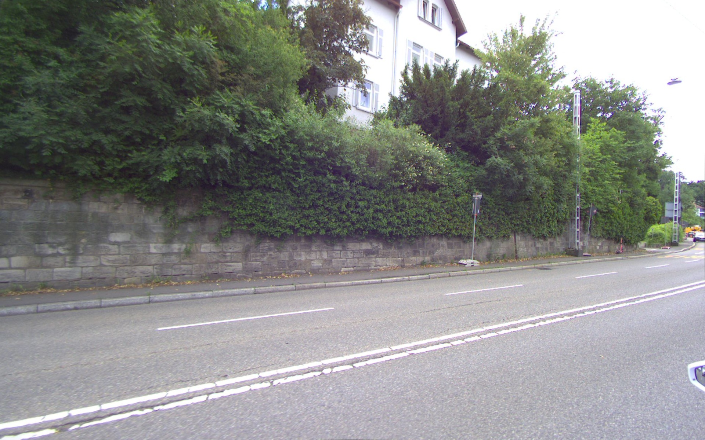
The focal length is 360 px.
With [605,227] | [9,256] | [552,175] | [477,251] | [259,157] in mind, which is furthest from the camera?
[605,227]

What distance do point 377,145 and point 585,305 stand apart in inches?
301

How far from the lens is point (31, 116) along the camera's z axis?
7457 millimetres

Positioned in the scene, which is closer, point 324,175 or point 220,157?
point 220,157

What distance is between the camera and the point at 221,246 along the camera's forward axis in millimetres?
10433

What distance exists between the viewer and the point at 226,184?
10866mm

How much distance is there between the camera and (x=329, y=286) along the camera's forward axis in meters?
10.3

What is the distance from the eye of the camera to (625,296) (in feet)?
25.8

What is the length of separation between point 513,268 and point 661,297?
690cm

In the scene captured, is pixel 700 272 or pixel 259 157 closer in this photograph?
pixel 259 157

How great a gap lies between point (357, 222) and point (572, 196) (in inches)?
615

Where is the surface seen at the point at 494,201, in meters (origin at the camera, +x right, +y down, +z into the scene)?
(6.51, -0.96, 16.93)

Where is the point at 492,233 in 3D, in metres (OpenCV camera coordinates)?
(6.43, 0.49, 16.87)

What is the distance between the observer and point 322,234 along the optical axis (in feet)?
39.7

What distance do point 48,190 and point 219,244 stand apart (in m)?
4.03

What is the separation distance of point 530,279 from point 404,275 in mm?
3803

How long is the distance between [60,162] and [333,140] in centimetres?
700

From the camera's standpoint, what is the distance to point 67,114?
7898 millimetres

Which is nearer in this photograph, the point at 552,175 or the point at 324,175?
the point at 324,175

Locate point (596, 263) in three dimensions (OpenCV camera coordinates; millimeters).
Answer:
(10808, 1747, 16216)

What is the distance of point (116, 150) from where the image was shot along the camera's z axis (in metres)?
8.85

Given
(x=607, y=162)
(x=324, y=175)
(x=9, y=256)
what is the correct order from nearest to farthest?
1. (x=9, y=256)
2. (x=324, y=175)
3. (x=607, y=162)

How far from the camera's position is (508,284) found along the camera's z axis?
9716mm
